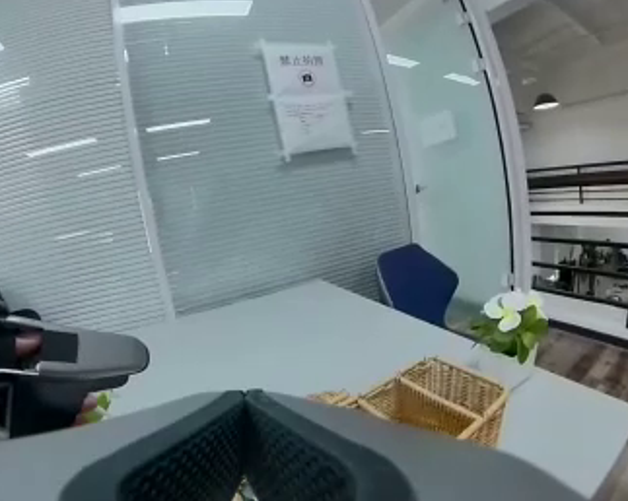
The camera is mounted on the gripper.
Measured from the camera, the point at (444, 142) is 194.3 cm away.
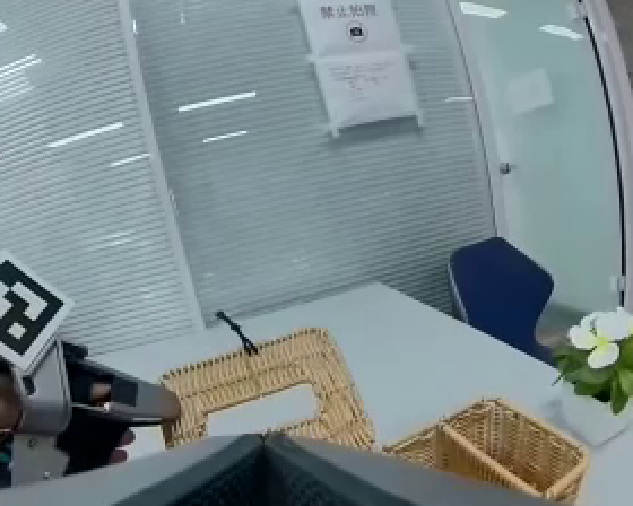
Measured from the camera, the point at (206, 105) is 95.0 cm away.
